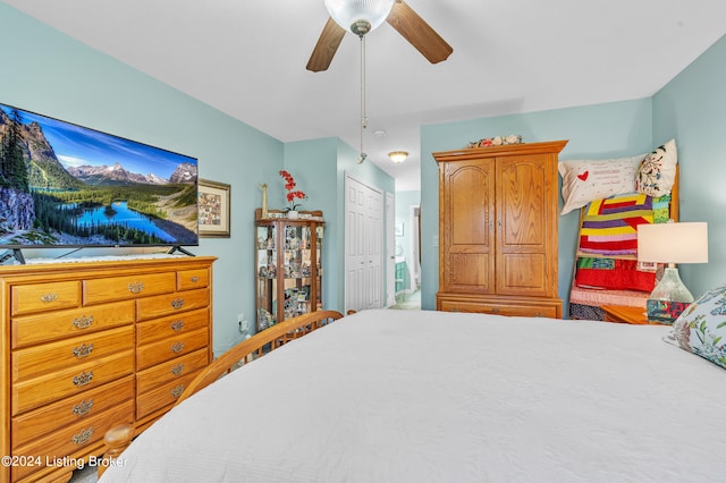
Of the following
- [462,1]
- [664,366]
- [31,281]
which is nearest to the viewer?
[664,366]

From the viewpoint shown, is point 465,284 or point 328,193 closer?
point 465,284

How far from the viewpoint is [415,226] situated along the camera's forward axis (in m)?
7.68

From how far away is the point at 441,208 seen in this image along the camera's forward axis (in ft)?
9.54

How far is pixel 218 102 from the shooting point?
302 centimetres

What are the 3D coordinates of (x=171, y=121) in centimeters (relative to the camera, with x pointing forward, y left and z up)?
(275, 162, 102)

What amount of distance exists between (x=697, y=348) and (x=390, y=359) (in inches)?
42.8

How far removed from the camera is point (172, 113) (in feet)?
9.03

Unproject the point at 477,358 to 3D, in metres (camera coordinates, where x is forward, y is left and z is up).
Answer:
(1.09, -0.39, -0.40)

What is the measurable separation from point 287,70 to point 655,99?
3182 millimetres

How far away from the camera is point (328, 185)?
13.3ft

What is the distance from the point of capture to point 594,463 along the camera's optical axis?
590mm

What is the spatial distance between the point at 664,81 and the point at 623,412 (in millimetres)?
3114

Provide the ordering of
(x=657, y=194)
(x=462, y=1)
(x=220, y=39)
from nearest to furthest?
(x=462, y=1) → (x=220, y=39) → (x=657, y=194)

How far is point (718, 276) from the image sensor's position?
7.04ft

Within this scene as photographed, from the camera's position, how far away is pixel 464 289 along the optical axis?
2.83 metres

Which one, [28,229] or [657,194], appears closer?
[28,229]

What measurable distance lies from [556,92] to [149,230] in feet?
11.4

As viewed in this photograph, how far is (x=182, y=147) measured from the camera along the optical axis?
9.30 feet

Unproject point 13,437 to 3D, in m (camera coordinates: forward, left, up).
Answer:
(1.39, 1.50, -0.84)

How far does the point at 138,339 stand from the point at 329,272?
2.36 m

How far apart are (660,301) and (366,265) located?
3.43 metres

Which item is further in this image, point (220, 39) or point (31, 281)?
point (220, 39)
